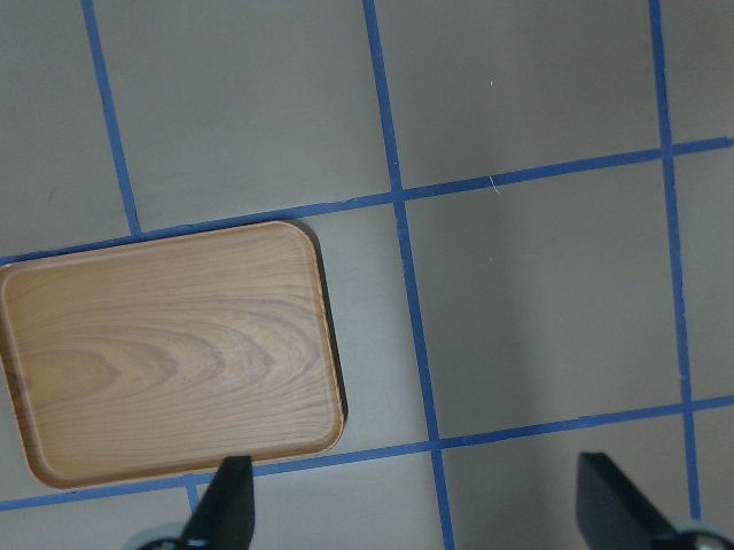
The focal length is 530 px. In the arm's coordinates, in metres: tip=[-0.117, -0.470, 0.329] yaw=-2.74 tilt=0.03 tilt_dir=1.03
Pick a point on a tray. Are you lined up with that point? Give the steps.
Tray: at (172, 355)
Where the gripper would land: (392, 294)
Error right in the image ≈ -0.207 m
Error up in the image ≈ -0.057 m
Image right, in the arm's axes = (cos(yaw), sin(yaw)) = (cos(-2.74), sin(-2.74)) = (-0.920, -0.391)
Image up, in the arm's axes = (-sin(yaw), cos(yaw)) = (0.391, -0.920)
Move = error right * image right + error up * image up = -0.207 * (-0.920, -0.391) + (-0.057) * (0.391, -0.920) = (0.168, 0.133) m
Goal = tip + move = (-0.117, -0.470) + (0.168, 0.133) = (0.051, -0.337) m
Distance to move = sqrt(0.168^2 + 0.133^2) = 0.214 m
Lined up (within 0.02 m)? 0.214 >= 0.02, so no
